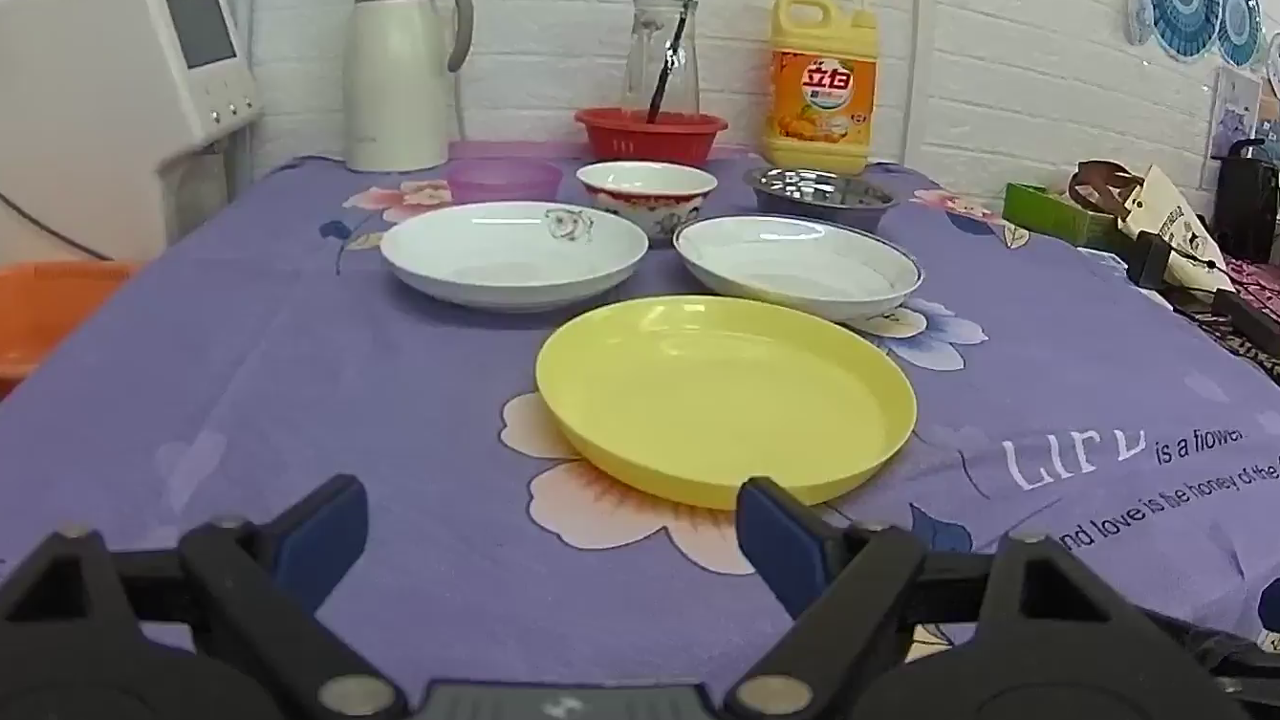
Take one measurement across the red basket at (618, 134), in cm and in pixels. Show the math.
Actual size ≈ 14.8 cm
Opposite edges: (587, 132), (714, 139)
Size in pixels = √((714 - 587)² + (139 - 132)²) = 127 px
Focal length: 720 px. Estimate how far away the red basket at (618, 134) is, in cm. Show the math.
Depth = focal length × actual size / size in pixels = 720 × 14.8 / 127 = 83.9 cm
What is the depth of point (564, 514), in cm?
26.6
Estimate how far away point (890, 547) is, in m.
0.087
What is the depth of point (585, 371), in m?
0.355
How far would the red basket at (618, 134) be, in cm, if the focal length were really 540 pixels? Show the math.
Depth = focal length × actual size / size in pixels = 540 × 14.8 / 127 = 62.9 cm
